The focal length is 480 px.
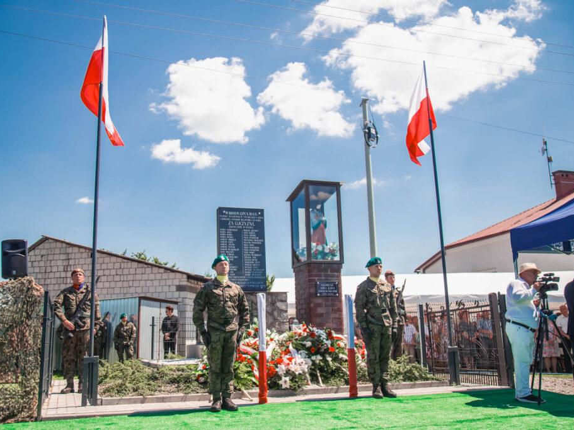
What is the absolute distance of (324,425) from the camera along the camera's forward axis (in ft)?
16.1

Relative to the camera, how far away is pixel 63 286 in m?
18.7

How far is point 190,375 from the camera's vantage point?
26.0 feet

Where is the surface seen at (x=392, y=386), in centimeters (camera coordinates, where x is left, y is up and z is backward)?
(-175, -283, -789)

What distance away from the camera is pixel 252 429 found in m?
4.74

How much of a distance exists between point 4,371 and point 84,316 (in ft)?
8.78

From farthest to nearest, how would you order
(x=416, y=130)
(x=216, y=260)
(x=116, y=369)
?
(x=416, y=130) > (x=116, y=369) > (x=216, y=260)

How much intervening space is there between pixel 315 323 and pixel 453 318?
289 centimetres

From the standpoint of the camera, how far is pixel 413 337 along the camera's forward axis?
12.8 metres

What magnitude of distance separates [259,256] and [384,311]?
5.44m

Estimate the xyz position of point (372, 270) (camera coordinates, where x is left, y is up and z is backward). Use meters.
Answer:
(-1.32, -0.86, -7.44)

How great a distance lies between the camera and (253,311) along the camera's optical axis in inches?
444

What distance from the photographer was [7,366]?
5.33 metres

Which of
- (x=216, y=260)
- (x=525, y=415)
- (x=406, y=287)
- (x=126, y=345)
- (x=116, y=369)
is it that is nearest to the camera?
(x=525, y=415)

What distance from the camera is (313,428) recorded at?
4762 mm

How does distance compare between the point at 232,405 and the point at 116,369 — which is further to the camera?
the point at 116,369

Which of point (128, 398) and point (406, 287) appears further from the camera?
point (406, 287)

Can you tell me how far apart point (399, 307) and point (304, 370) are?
9.10 ft

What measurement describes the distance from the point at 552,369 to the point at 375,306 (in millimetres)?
7481

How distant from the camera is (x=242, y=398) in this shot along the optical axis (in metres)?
7.17

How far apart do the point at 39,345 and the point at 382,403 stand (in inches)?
173

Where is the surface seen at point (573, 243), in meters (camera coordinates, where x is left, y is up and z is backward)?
(-5.49, -0.56, -9.20)

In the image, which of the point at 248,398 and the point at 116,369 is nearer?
the point at 248,398
